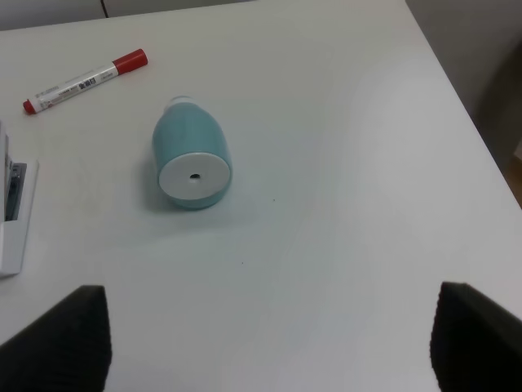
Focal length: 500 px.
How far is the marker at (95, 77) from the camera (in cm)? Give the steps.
Physical span ≈ 14.4 cm
Edges: (24, 109), (145, 55)
Span in pixels = √((145 − 24)² + (109 − 55)²) = 133 px
Depth = focal length × physical span / span in pixels = 500 × 14.4 / 133 = 54.1 cm
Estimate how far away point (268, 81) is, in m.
0.57
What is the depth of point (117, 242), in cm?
44.4
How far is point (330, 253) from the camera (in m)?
0.43
